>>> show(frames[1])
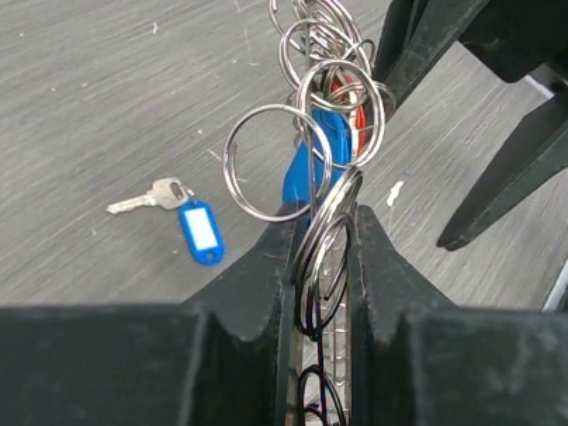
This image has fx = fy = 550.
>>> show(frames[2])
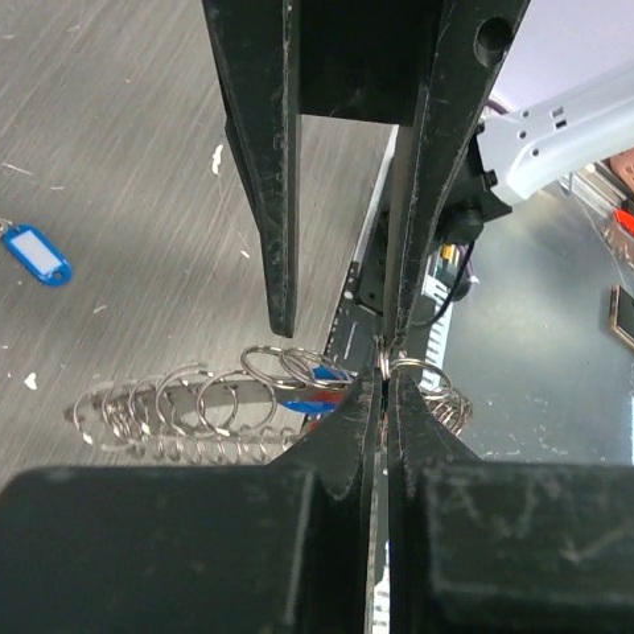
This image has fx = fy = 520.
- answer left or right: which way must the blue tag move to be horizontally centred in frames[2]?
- right
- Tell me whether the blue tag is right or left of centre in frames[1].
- left
